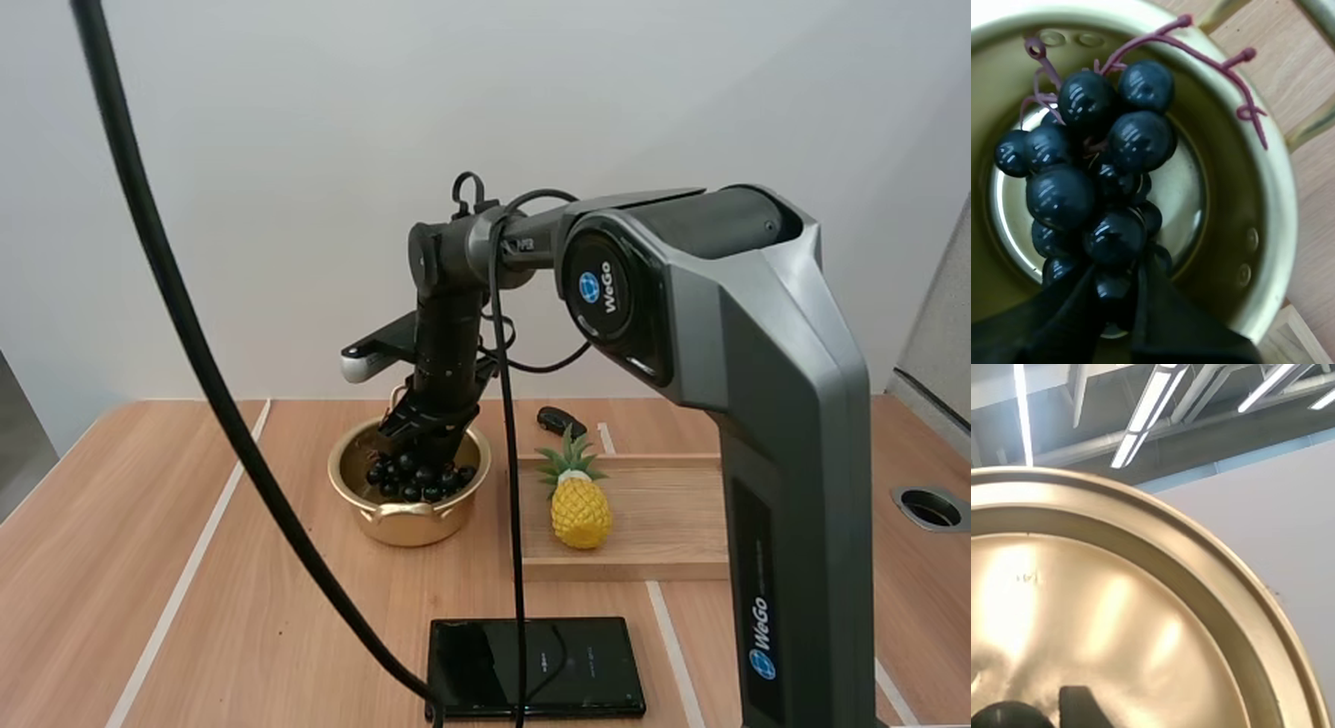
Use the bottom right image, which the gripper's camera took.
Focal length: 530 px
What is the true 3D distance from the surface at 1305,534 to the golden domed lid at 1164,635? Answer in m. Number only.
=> 0.41
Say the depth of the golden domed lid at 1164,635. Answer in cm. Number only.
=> 15
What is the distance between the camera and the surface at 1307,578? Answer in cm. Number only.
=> 53
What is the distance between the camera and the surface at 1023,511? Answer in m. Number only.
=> 0.15
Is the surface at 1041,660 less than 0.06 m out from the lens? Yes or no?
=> no
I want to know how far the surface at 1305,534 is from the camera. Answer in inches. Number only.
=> 21
